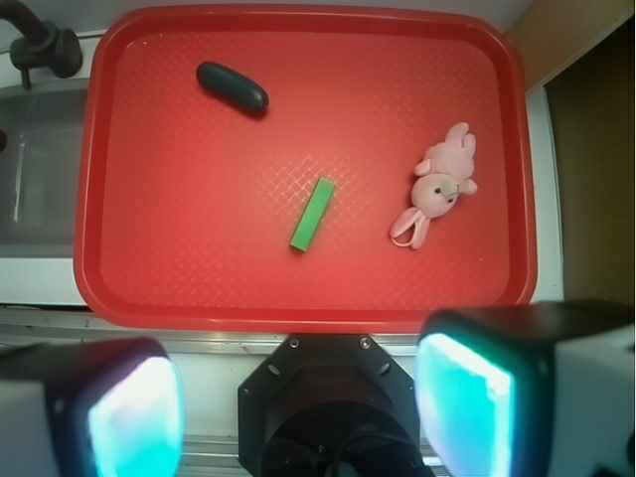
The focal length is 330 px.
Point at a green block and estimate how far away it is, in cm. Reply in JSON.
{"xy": [311, 213], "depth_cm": 27.4}
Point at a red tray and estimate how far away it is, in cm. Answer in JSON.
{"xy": [199, 269], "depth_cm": 29.2}
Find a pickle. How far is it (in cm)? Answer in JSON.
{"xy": [234, 86], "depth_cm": 28.5}
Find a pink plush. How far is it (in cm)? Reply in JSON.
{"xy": [438, 185], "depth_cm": 27.8}
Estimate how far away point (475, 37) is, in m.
0.308
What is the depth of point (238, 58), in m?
0.307
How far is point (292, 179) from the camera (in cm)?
29.9
